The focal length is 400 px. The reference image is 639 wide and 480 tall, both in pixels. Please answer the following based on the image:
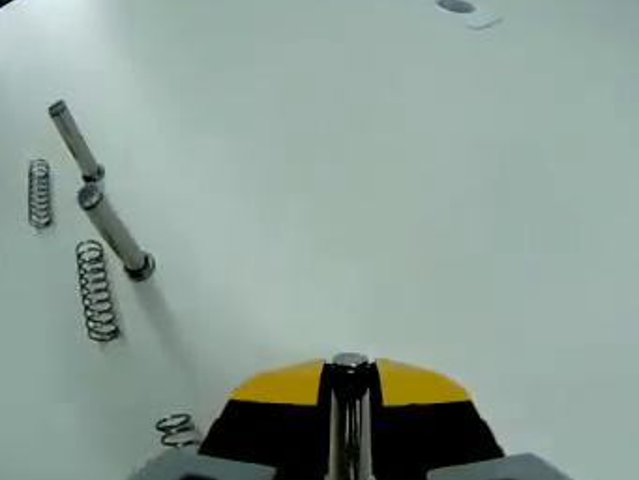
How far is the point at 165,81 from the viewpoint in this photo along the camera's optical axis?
27.6 cm

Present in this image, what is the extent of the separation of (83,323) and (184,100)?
170 mm

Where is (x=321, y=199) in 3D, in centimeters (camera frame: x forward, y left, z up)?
(20.7, -0.1, 2.1)

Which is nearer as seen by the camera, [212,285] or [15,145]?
[212,285]

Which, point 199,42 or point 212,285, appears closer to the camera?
point 212,285

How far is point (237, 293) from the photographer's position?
0.18 meters

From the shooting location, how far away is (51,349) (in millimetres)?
162

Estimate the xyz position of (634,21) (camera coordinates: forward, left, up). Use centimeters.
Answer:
(35.9, -44.3, 28.9)

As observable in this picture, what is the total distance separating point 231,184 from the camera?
0.22 m

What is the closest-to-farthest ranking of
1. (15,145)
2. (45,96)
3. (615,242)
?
(615,242) → (15,145) → (45,96)

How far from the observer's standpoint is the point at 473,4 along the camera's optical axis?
34.4 cm

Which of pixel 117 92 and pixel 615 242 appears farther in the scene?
pixel 117 92

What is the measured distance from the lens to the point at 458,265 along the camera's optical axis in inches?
7.17

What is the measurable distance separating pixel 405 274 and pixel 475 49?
0.23 meters

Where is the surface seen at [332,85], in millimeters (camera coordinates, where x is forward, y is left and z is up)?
(263, -8, 108)

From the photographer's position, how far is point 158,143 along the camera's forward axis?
0.777 feet

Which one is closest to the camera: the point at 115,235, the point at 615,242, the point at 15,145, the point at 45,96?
the point at 115,235

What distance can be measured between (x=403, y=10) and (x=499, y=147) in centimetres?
20.1

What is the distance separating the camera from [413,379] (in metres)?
0.09

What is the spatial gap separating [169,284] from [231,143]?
0.10 meters

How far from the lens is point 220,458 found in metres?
0.06

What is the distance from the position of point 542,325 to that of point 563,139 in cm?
14.1

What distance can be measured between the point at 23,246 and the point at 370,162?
0.723 ft
